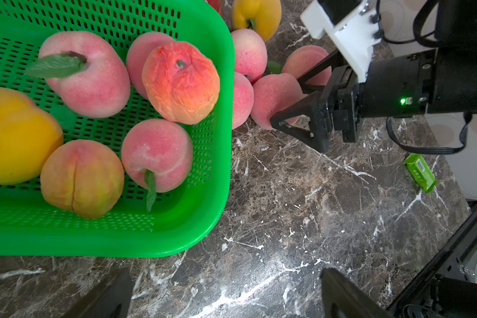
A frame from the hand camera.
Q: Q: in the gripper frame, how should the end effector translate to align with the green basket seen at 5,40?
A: I'd say 27.1 cm to the left and 10.9 cm up.
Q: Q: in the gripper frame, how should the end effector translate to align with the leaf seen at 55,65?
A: I'd say 15.5 cm to the left and 8.4 cm up.
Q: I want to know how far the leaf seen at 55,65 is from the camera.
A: I'd say 18.0 cm.
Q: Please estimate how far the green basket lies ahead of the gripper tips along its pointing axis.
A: About 22.0 cm.
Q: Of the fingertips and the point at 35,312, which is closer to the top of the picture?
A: The fingertips are nearer the top of the picture than the point at 35,312.
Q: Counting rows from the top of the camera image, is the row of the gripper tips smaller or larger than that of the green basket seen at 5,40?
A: The row number is larger for the gripper tips.
